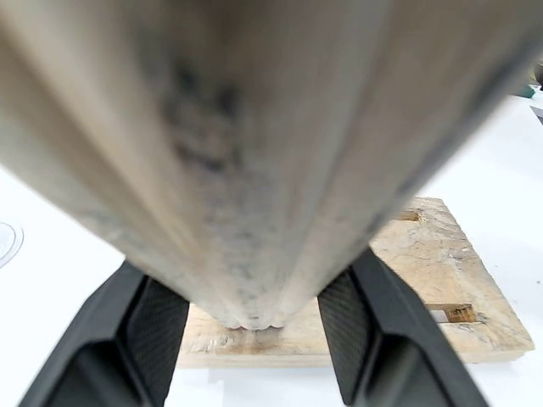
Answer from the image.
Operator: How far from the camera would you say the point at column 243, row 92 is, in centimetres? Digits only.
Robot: 3.1
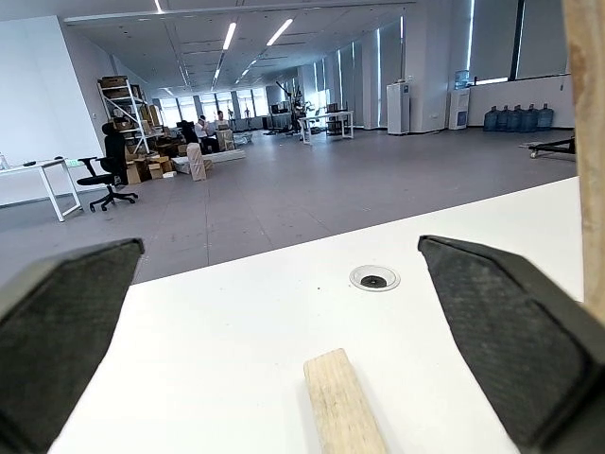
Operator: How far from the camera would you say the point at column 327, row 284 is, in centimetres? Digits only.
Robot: 38.1
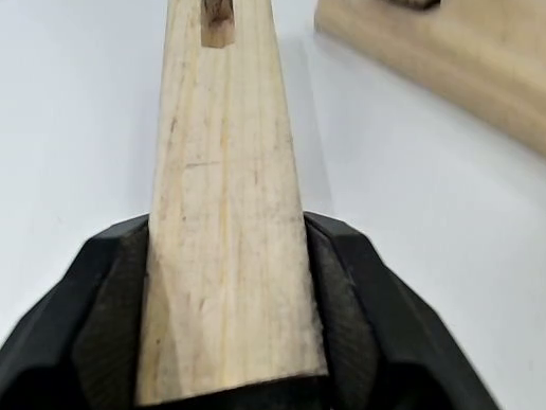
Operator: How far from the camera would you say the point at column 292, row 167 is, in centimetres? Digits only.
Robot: 9.2
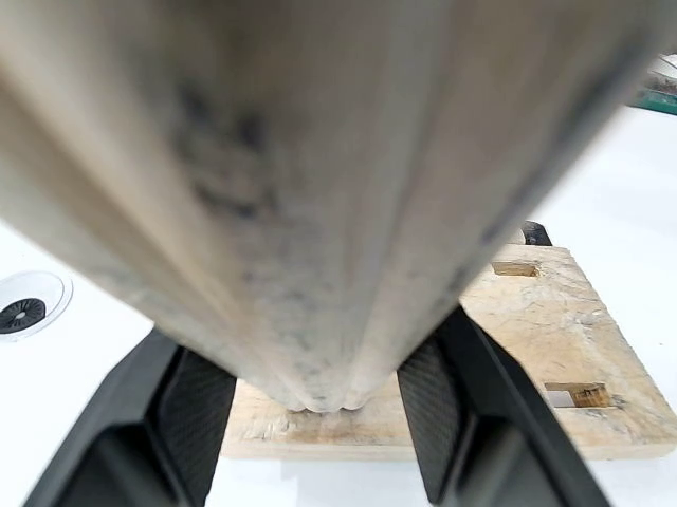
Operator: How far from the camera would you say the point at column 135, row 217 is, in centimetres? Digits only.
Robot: 4.0
